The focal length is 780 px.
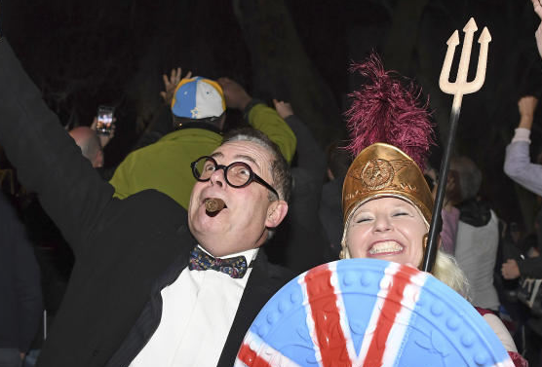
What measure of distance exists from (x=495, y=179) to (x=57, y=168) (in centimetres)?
1716

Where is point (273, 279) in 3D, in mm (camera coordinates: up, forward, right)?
(-294, 2370, 8)

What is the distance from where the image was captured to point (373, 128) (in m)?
2.55

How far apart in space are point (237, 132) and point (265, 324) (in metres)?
0.94

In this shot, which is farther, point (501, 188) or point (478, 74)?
point (501, 188)

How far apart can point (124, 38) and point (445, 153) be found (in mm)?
12026

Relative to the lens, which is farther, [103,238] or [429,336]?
[103,238]

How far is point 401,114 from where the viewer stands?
2530 millimetres

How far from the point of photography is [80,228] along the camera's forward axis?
248cm

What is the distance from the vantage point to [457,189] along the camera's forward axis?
5.24 metres

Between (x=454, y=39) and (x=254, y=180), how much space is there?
744 mm

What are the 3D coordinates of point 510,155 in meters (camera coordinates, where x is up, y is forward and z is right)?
(0.16, 4.35, 1.37)

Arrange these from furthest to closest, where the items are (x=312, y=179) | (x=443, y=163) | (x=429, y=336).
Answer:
(x=312, y=179) > (x=443, y=163) > (x=429, y=336)

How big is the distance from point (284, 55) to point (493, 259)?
138 inches

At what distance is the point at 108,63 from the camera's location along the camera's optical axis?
13108 millimetres

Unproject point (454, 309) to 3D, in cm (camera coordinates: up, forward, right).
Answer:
(-28, 171, 41)

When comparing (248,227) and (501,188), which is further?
(501,188)

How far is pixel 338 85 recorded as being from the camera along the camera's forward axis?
15223 millimetres

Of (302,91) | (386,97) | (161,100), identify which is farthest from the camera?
(161,100)

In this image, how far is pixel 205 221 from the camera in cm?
237

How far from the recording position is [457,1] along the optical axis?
14874 millimetres

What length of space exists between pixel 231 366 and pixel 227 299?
24cm

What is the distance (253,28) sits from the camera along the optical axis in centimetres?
807
